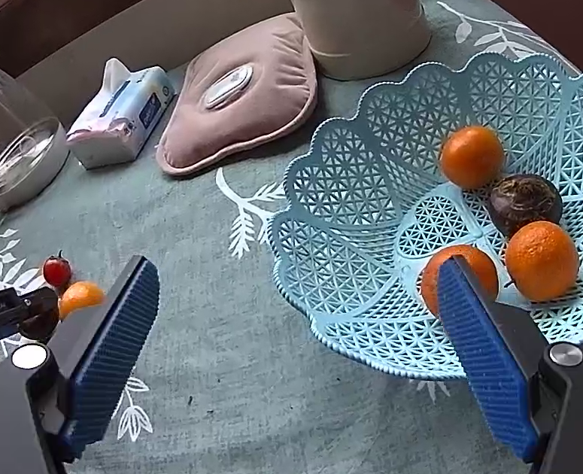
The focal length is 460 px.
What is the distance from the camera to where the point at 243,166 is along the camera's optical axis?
15.45 inches

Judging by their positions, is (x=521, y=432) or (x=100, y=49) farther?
(x=100, y=49)

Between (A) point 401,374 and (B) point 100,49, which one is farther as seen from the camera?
(B) point 100,49

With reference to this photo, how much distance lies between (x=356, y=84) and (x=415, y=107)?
0.129 metres

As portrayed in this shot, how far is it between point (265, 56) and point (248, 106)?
67 millimetres

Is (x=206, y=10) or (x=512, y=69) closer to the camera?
(x=512, y=69)

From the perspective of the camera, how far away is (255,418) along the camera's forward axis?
24.5 centimetres

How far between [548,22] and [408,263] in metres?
0.671

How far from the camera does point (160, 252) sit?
0.371m

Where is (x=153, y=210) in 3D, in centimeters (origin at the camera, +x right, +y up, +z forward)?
(-12.5, 2.2, 40.9)

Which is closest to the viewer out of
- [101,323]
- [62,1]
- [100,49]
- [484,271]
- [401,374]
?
[101,323]

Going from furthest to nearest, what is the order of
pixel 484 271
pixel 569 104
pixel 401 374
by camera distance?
pixel 569 104, pixel 484 271, pixel 401 374

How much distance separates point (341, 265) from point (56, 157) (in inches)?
18.59

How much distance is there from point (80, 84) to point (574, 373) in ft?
2.555

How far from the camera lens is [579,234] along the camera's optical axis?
22.4 cm

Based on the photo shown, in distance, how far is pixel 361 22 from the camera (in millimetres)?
384

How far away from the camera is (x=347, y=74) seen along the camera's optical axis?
0.424m

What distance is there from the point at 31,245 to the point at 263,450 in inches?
14.52

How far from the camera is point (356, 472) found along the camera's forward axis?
204 mm

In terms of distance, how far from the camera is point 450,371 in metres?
0.171

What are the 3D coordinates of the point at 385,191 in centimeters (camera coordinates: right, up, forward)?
(6.2, 2.9, 29.9)

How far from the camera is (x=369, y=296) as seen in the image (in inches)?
10.12

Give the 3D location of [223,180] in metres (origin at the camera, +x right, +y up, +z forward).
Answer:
(-0.059, 0.048, 0.392)
